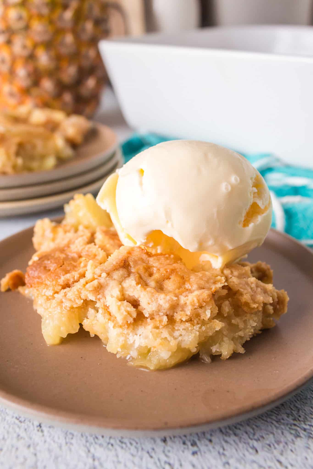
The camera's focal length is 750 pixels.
### What does the vanilla ice cream scoop measure lengthwise? Use a full sentence.
The maximum extent of the vanilla ice cream scoop is roughly 0.060 m.

### Guess how far the vanilla ice cream scoop is from the lens. Use a full sentence.
Relative to the camera, the vanilla ice cream scoop sits at a depth of 0.257 m.

